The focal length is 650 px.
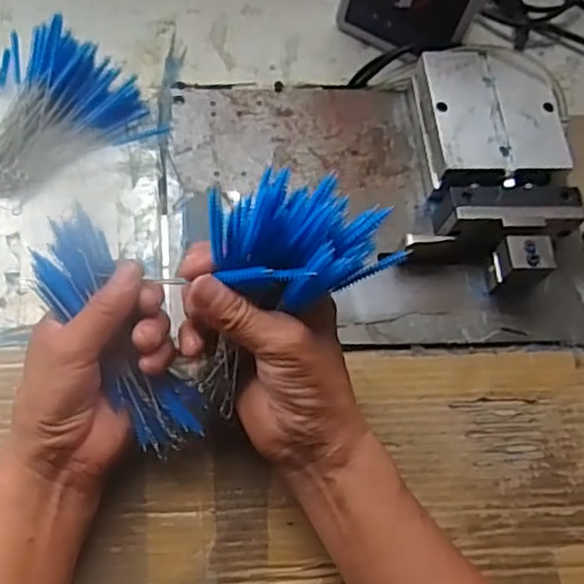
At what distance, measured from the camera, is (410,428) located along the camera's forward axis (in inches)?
17.83

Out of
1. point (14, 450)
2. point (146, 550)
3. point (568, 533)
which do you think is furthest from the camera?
point (568, 533)

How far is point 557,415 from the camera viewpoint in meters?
0.483

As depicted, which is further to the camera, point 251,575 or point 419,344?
point 419,344

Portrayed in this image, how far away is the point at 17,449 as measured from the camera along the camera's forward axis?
13.69 inches

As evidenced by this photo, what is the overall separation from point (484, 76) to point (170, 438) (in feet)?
1.223

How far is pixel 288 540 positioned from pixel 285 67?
1.283ft

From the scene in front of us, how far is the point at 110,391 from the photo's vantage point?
37.9cm

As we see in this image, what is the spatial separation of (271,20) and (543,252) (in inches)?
12.38

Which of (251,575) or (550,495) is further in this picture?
(550,495)

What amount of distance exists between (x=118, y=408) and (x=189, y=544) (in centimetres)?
9.8

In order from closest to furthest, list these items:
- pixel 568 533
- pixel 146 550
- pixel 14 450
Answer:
pixel 14 450 < pixel 146 550 < pixel 568 533

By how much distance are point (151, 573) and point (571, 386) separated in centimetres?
32.1

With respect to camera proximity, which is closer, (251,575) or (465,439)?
(251,575)

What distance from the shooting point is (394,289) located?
1.604 ft

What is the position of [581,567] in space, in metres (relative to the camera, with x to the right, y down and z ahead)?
(0.184, 0.179, 0.434)

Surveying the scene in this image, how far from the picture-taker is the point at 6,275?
1.501 ft

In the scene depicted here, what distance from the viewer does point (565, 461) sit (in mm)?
465

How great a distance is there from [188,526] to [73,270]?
0.577ft

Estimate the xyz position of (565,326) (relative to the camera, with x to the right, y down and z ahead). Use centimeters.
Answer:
(19.5, 2.8, 50.3)

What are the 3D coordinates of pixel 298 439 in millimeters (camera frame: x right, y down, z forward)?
(2, 84, 364)

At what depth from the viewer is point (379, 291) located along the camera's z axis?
1.593 ft

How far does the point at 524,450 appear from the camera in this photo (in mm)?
464
